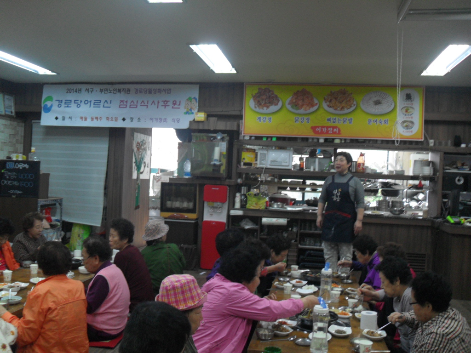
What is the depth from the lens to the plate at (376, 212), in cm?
617.9
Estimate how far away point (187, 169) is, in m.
6.82
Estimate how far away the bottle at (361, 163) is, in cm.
619.6
